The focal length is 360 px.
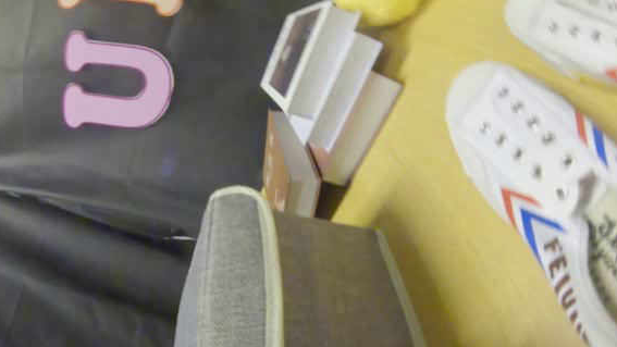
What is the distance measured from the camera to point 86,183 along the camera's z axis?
102.8 cm

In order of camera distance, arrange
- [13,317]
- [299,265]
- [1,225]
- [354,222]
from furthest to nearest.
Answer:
[1,225], [13,317], [354,222], [299,265]

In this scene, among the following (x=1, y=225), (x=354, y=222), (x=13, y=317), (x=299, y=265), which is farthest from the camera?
(x=1, y=225)

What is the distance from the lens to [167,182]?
106.2cm

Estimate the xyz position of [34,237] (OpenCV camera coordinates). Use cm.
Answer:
(-88.2, 19.6, 89.2)

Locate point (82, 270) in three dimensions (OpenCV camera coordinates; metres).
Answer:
(-0.678, 0.309, 0.880)

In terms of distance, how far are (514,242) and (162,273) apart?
100.4 cm

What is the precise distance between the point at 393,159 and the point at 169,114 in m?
0.730

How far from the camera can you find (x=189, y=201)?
1.120 meters

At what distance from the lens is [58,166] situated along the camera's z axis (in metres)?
0.975

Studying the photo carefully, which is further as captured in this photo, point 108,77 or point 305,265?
point 108,77

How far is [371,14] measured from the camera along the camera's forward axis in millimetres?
414

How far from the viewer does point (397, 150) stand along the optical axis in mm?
391

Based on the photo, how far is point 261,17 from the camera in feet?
2.561

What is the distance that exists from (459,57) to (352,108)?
15.3 cm

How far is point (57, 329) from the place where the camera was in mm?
696

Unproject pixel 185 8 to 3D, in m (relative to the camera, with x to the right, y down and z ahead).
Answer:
(-0.269, -0.473, 0.741)

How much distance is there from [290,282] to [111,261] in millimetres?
938

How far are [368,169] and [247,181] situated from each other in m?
0.696

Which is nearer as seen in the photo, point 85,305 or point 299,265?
point 299,265

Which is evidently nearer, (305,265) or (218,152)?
(305,265)

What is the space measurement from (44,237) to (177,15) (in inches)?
34.39

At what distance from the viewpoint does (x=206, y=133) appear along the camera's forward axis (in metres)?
0.974
